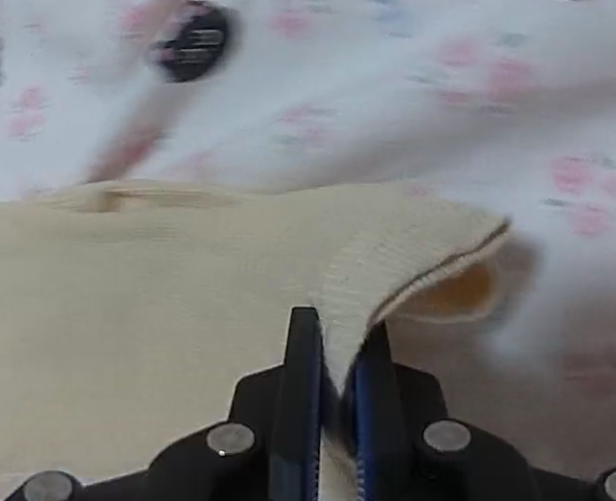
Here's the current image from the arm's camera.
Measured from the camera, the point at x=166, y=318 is 19 cm away.
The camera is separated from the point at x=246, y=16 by 20 cm.
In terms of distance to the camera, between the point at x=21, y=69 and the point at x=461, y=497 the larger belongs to the point at x=21, y=69.
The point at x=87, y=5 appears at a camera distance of 23 cm.
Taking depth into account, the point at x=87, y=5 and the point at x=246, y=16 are 9 cm apart.
